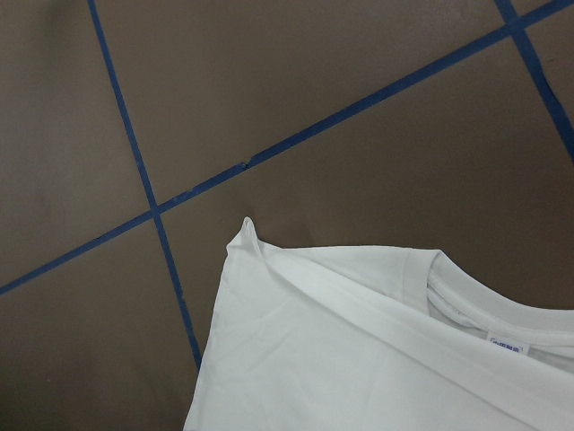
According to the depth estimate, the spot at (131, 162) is 49.0 cm from the camera.
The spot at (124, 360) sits 48.8 cm from the camera.
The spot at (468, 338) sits 33.8 cm from the camera.
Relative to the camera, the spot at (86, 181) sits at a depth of 52.1 cm.
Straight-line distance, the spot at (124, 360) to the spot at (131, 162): 23.3 cm.
